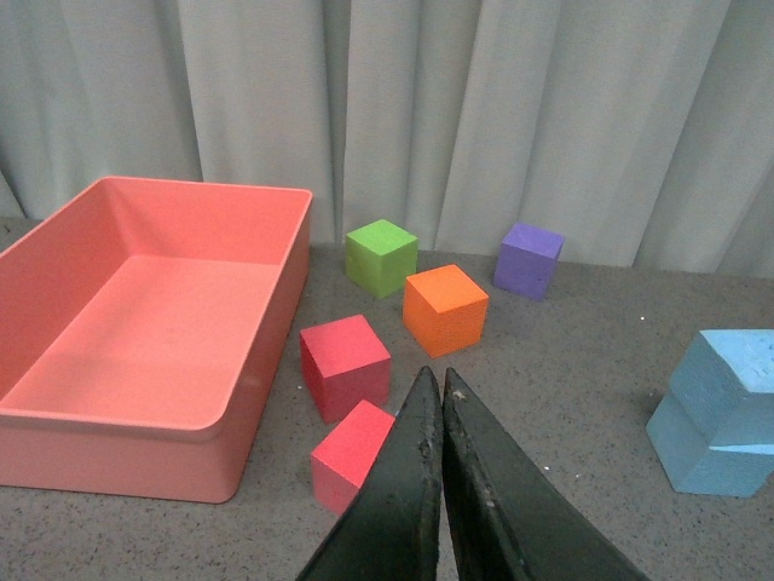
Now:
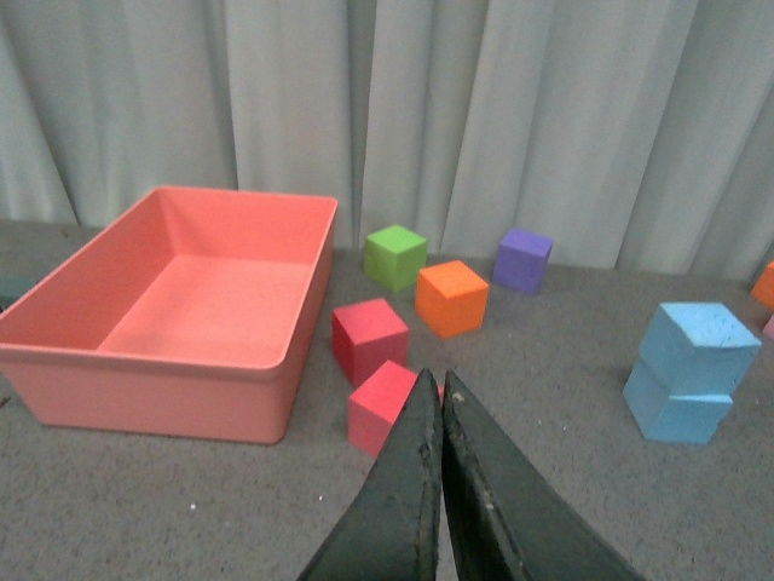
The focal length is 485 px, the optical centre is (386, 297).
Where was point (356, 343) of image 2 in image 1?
[325, 375]
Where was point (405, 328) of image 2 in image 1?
[386, 354]
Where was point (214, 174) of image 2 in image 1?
[173, 156]
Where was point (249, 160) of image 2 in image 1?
[213, 143]
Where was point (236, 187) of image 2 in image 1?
[198, 171]
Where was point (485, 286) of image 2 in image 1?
[484, 296]
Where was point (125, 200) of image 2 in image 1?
[75, 186]
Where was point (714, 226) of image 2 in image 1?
[749, 219]
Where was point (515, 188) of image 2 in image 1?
[521, 175]
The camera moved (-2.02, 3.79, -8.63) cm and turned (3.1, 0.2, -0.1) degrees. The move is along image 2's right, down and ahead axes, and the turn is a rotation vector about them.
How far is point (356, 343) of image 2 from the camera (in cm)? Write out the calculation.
Match in image 1: (325, 375)
Lens distortion: small
With the camera's turn undone = (325, 375) rotated by (-3.1, -0.2, 0.1) degrees = (322, 402)
Shift in y = 402 - 343 = 59 px
Pixels from centre = 402 - 297 = 105 px
Depth = (focal length * move down - pixels from centre * move ahead) / shift = (485 * 3.79 - 105 * (-8.63)) / 59 = (1838.15 - (-906.15)) / 59 = 2744.3 / 59 = 46.5 cm
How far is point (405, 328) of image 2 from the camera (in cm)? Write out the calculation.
Match in image 1: (386, 354)
Lens distortion: small
With the camera's turn undone = (386, 354) rotated by (-3.1, -0.2, 0.1) degrees = (384, 381)
Shift in y = 381 - 328 = 53 px
Pixels from centre = 381 - 297 = 84 px
Depth = (focal length * move down - pixels from centre * move ahead) / shift = (485 * 3.79 - 84 * (-8.63)) / 53 = (1838.15 - (-724.92)) / 53 = 2563.07 / 53 = 48.4 cm
